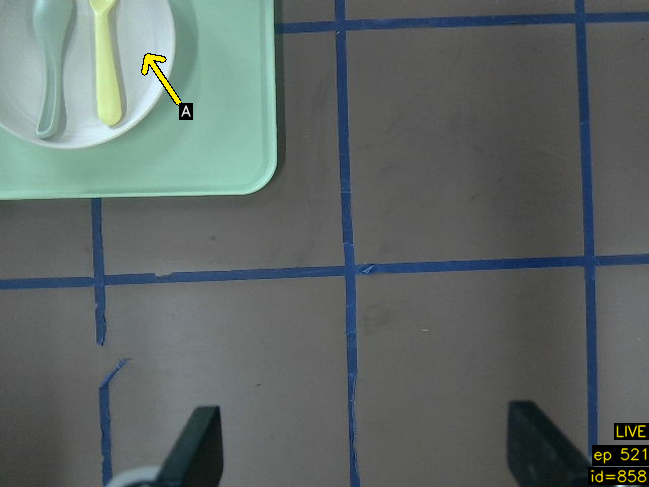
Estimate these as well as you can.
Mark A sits 16.5 in from the gripper's fingertips.
